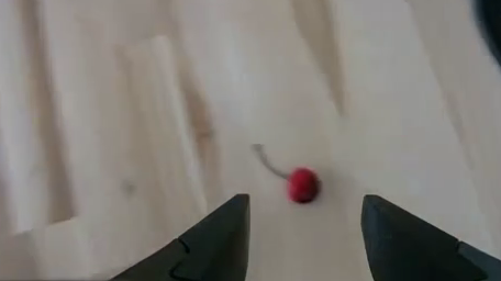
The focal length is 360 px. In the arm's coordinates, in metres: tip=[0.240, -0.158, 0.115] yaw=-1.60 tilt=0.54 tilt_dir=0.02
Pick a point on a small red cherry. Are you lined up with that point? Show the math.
Small red cherry: pixel (301, 183)
Spot straight below the gripper: (303, 217)
Error right in the picture: about -0.001 m
Error up in the picture: about 0.021 m
Picture right, in the arm's axes = (cos(yaw), sin(yaw)) = (cos(-1.60), sin(-1.60)) = (-0.029, -1.000)
Picture up, in the arm's axes = (-sin(yaw), cos(yaw)) = (1.000, -0.029)
Move = error right * picture right + error up * picture up = -0.001 * (-0.029, -1.000) + 0.021 * (1.000, -0.029) = (0.021, 0.000) m
New position = tip + move = (0.240, -0.158) + (0.021, 0.000) = (0.261, -0.158) m
Distance to move = sqrt(0.021^2 + 0.000^2) = 0.021 m
Lined up (within 0.02 m)? 0.021 >= 0.02, so no
